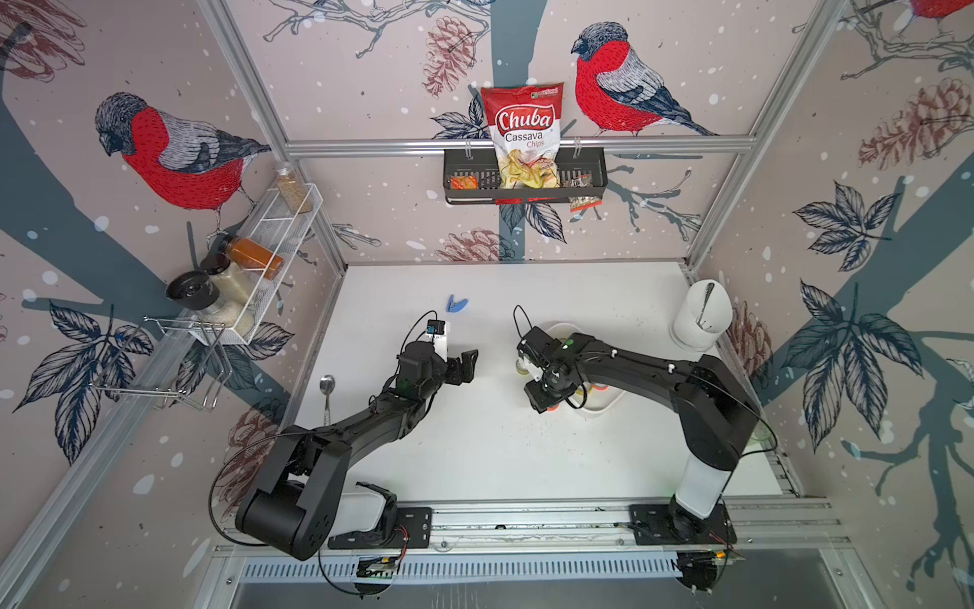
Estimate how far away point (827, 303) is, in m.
0.767
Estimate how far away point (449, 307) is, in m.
1.083
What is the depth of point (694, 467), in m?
0.557
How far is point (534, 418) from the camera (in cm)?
89.4
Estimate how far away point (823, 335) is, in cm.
77.9
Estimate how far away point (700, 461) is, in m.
0.512
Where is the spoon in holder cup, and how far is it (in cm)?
(708, 291), 96.4 cm
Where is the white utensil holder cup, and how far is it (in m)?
(703, 316), 0.976 m
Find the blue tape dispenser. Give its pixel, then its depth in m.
(453, 306), 1.092 m
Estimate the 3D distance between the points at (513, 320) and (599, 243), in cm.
61.7
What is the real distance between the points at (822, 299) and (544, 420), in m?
0.654
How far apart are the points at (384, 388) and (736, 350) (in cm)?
96.7
